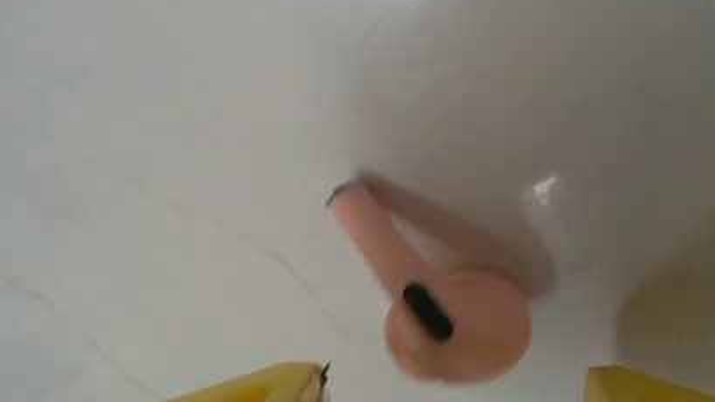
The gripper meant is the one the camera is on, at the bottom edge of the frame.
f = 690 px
Query: on the wrist cam picture how far up or down is the small salmon-pink stemmed earbud at (x=457, y=325) from where the fingers aim
A rough figure will do.
Result: 12 millimeters up.
